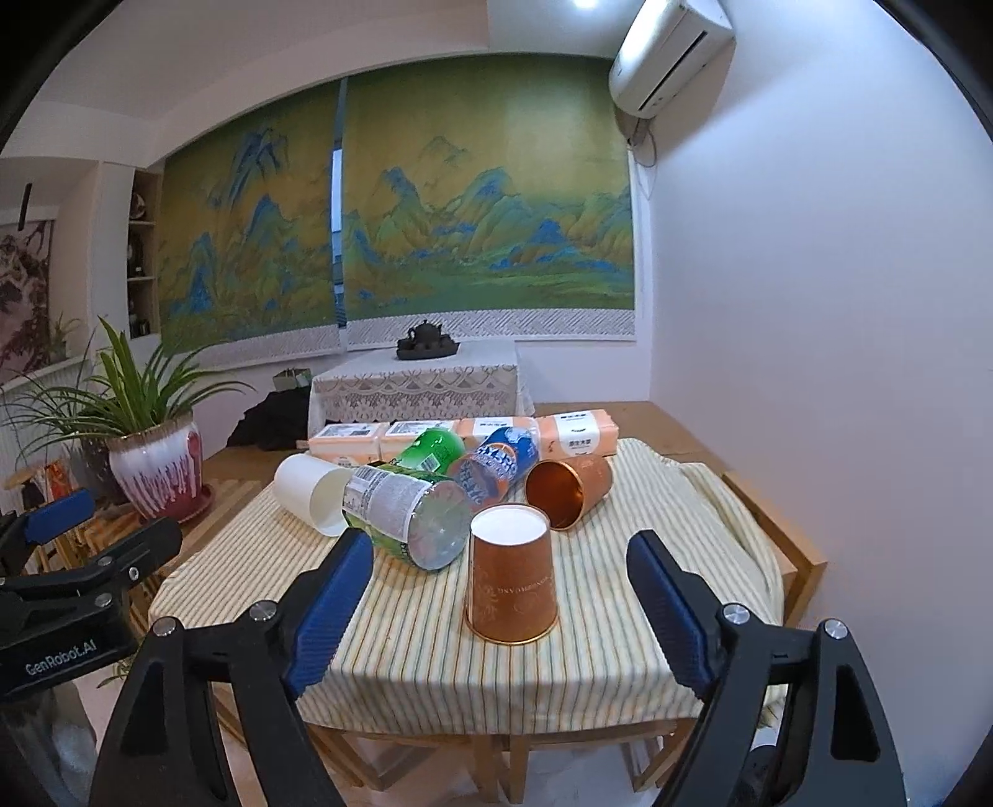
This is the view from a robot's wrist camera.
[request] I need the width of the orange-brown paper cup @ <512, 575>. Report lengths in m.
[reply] The orange-brown paper cup @ <512, 575>: about 0.057 m.
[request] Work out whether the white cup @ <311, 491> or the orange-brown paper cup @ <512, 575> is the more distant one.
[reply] The farther one is the white cup.
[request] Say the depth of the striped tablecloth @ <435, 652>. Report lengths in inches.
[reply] That's 9.3 in.
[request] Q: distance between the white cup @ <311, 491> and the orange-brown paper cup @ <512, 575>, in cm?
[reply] Somewhere around 22.5 cm.
